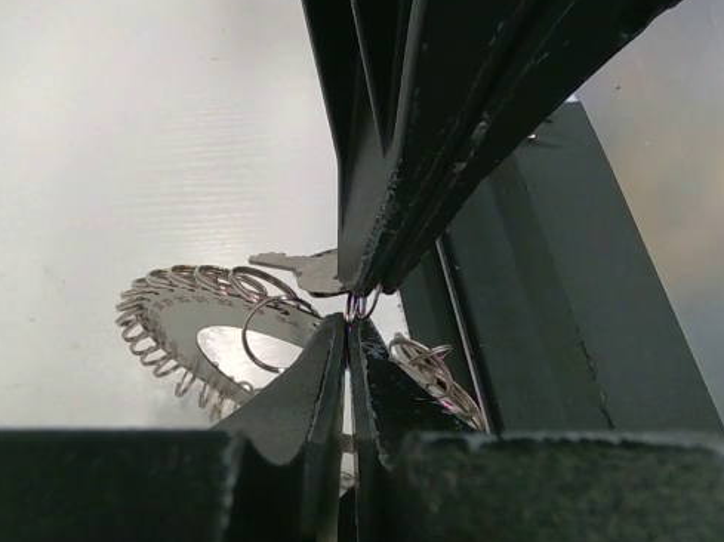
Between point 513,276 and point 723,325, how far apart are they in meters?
0.137

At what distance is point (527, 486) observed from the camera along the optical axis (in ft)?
0.106

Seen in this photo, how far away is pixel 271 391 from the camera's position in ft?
0.314

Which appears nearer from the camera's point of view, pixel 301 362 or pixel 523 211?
pixel 301 362

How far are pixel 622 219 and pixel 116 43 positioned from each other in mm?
352

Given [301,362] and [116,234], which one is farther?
[116,234]

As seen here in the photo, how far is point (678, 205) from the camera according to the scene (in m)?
0.396

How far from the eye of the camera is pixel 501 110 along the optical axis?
0.330 ft

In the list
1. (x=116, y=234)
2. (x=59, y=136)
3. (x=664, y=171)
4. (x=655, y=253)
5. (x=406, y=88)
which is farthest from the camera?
(x=664, y=171)

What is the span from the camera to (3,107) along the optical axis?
339 millimetres

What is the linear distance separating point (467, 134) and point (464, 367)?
235mm

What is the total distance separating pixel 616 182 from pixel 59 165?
0.353m

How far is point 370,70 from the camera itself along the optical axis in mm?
110

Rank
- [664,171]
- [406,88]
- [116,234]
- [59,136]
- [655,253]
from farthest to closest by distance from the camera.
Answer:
[664,171] → [655,253] → [59,136] → [116,234] → [406,88]

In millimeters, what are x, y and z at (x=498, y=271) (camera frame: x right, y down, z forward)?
(81, 0, 348)

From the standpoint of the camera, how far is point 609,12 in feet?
0.287

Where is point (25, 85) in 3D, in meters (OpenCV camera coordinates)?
(-0.207, -0.114, 0.349)

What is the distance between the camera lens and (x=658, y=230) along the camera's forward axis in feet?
1.258

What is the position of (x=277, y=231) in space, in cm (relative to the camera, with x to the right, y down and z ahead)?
(-4.9, -2.3, 33.5)

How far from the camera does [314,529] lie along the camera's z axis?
0.176 feet

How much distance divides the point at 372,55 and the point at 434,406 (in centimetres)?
6.5

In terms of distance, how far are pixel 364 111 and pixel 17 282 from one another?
9.80 inches

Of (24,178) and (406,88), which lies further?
(24,178)
